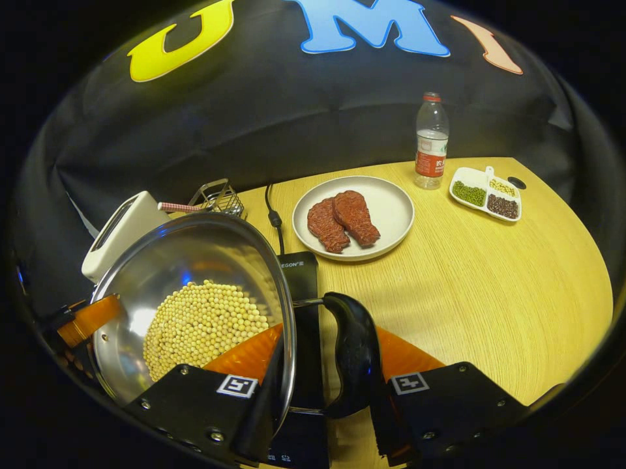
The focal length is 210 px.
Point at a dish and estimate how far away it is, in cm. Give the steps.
Position in the image: (386, 197)
Edge pixels: (292, 218), (413, 218)
Span in the image = 413 - 292 = 121 px
Real span: about 20.7 cm
Depth = focal length * real span / span in the image = 210 * 20.7 / 121 = 35.9 cm
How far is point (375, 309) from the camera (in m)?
0.253
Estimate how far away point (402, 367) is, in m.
0.072
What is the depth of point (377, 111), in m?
0.372
